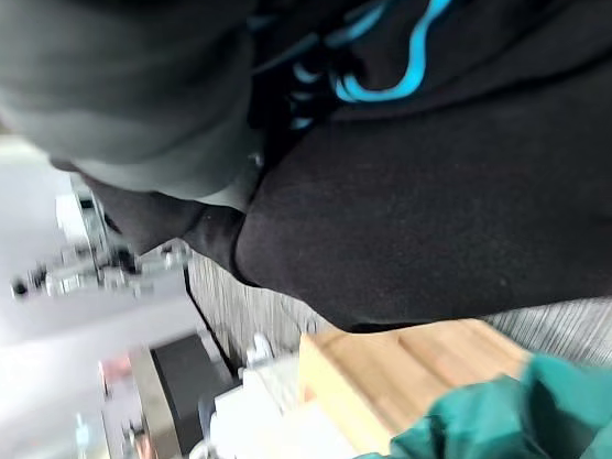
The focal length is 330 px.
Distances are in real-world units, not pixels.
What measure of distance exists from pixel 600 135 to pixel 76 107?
12.1cm

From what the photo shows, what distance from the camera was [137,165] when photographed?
3.15 inches

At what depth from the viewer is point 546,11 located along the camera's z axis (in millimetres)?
79

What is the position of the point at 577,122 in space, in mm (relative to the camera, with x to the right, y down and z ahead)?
(69, -27, 84)

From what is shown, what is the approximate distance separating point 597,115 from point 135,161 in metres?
0.114

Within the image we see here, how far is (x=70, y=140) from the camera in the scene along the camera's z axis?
68mm

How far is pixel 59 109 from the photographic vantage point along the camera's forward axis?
2.41 inches

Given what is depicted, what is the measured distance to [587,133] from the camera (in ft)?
0.279

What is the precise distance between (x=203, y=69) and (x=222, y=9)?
1.3cm

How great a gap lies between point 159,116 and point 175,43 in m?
0.016

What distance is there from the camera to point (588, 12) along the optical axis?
7.6 centimetres

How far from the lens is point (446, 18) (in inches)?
3.14

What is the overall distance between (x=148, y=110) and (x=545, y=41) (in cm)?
9.3

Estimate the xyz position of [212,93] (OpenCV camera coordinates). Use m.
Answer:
(-0.020, -0.030, 0.073)

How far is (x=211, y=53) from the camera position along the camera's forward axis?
64mm

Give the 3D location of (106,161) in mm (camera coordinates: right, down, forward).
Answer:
(-45, -15, 75)

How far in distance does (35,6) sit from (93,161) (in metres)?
0.036

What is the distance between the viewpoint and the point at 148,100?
6.2 centimetres
